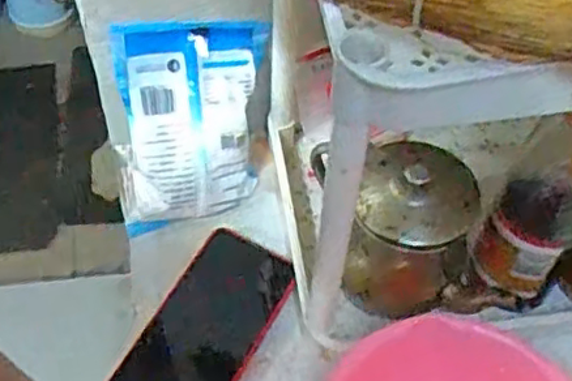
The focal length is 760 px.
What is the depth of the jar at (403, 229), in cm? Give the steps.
Endpoints: (430, 143), (397, 319)
Actual span: about 12.4 cm
Span in pixels = sqrt((430 - 397)^2 + (319 - 143)^2) = 179 px
Distance from the camera = focal length * actual span / span in pixels = 760 * 12.4 / 179 = 52.6 cm
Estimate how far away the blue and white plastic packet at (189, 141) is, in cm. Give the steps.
Endpoints: (189, 21), (189, 218)
Actual span: about 15.7 cm
Span in pixels = 218 - 21 = 197 px
Distance from the camera = focal length * actual span / span in pixels = 760 * 15.7 / 197 = 60.6 cm
